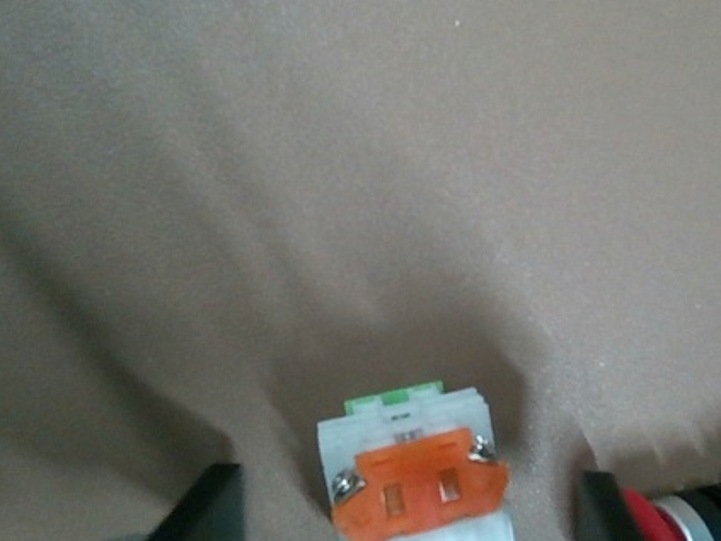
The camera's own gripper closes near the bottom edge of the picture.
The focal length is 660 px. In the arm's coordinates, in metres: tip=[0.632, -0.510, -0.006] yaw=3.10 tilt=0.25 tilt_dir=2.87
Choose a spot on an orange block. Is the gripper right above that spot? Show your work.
Orange block: pixel (416, 507)
Where the gripper would land: (412, 518)
Offset right in the picture ≈ -0.004 m
Offset up in the picture ≈ 0.019 m
Picture right, in the arm's axes = (cos(yaw), sin(yaw)) = (cos(3.10), sin(3.10)) = (-0.999, 0.042)
Picture up, in the arm's axes = (-sin(yaw), cos(yaw)) = (-0.042, -0.999)
Move = offset right * picture right + offset up * picture up = -0.004 * (-0.999, 0.042) + 0.019 * (-0.042, -0.999) = (0.003, -0.019) m
New position = tip + move = (0.632, -0.510) + (0.003, -0.019) = (0.635, -0.529) m
Distance to move = sqrt(0.003^2 + (-0.019)^2) = 0.019 m
Lined up (within 0.02 m)? 0.019 < 0.02, so yes
